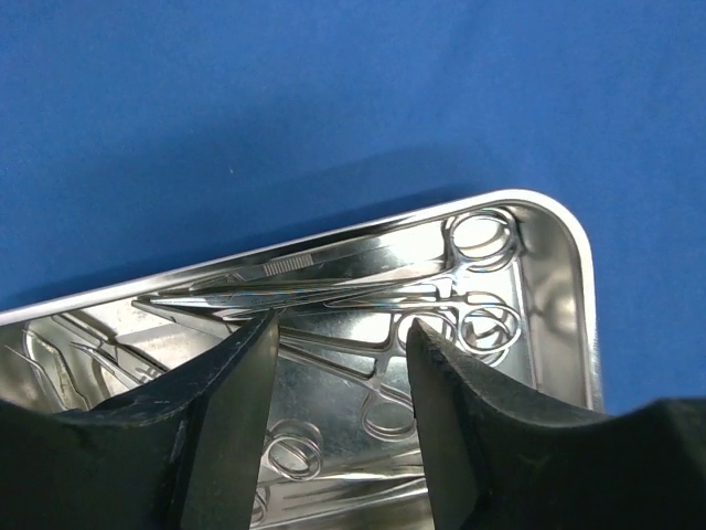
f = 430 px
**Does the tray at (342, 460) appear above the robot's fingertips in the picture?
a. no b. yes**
a

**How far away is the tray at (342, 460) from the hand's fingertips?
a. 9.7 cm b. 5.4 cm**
a

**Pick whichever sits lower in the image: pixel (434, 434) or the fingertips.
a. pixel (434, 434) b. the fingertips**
a

